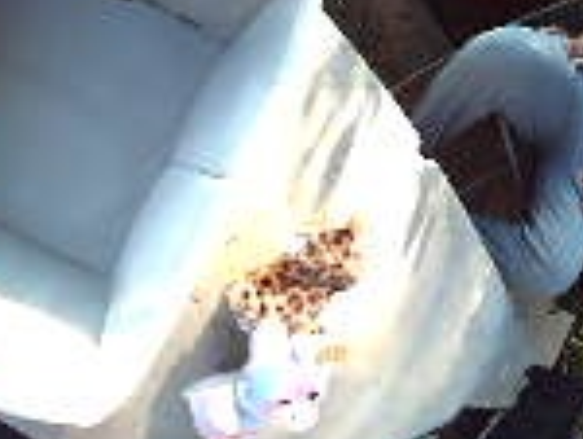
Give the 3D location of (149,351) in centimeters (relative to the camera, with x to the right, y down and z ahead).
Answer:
(-4.9, 4.8, 9.4)

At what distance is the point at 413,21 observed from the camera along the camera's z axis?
948mm

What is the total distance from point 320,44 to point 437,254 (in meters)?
0.338

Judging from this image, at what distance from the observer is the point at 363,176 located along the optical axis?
329 millimetres

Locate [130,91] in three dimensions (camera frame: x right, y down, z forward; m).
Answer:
(-0.125, -0.095, 0.191)

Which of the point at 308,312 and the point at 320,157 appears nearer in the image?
the point at 308,312

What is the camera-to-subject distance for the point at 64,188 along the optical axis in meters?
0.183

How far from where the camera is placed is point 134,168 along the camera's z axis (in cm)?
20.3

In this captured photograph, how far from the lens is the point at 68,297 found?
153 mm

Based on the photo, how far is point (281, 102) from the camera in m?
0.100

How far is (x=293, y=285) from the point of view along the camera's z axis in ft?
0.812

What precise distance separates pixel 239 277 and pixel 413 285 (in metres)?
0.260

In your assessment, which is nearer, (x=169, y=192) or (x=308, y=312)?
(x=169, y=192)

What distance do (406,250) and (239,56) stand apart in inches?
12.89

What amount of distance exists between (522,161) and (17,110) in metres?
0.944

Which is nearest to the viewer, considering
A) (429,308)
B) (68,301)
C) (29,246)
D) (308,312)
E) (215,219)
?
(215,219)

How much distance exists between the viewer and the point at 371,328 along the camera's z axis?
1.239 ft

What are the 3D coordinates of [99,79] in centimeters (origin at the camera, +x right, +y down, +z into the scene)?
(-14.8, -10.2, 17.9)

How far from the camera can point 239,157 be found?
0.097m

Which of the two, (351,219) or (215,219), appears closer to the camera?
(215,219)

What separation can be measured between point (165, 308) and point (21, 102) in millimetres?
207

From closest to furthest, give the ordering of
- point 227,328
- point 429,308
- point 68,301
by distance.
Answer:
point 68,301
point 227,328
point 429,308

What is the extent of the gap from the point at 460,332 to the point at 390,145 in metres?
0.396
